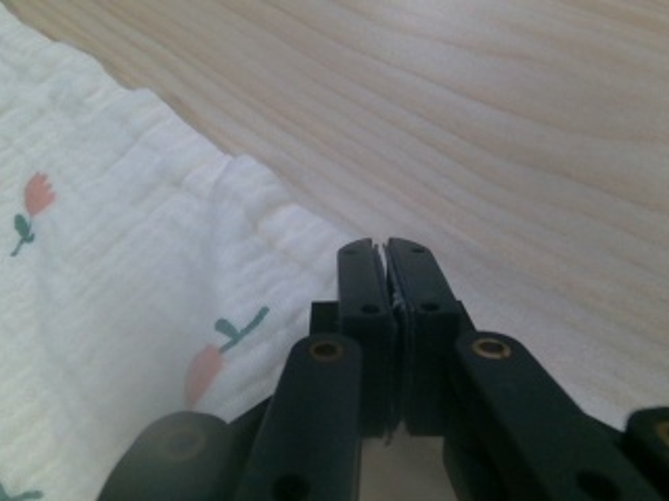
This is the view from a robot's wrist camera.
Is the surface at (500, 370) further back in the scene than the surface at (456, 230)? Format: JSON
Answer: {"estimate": false}
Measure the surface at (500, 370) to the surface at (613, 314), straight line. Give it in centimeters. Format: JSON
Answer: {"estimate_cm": 5.5}
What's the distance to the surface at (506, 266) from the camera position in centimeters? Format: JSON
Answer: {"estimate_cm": 11.2}
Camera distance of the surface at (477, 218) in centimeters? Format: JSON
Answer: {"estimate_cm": 11.9}
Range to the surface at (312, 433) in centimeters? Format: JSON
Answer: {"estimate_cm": 5.4}
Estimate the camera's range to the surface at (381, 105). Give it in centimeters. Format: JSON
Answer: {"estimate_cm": 14.2}
